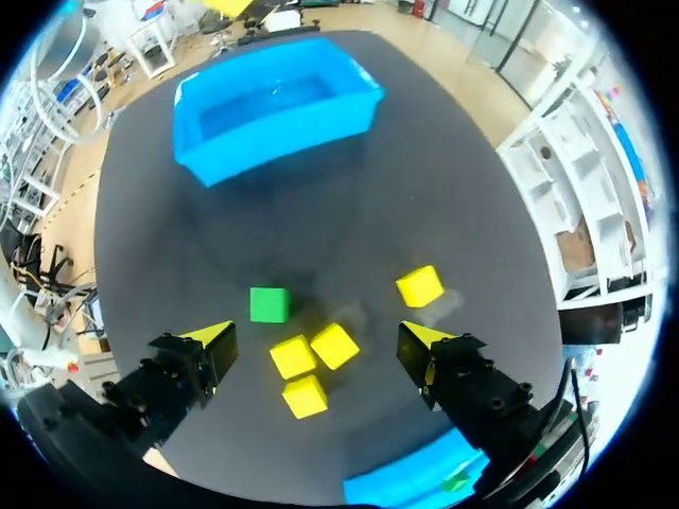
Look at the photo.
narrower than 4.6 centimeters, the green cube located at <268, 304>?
yes
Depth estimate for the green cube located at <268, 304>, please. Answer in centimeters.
17.9
